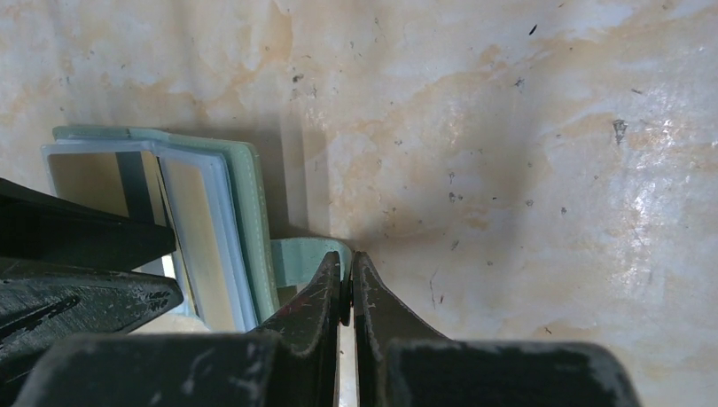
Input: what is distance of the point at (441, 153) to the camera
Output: roughly 13.1 centimeters
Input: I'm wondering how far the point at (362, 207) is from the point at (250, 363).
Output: roughly 11.9 centimeters
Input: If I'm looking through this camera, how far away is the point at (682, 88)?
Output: roughly 9.9 centimeters
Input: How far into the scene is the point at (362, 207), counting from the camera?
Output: roughly 15.0 centimeters
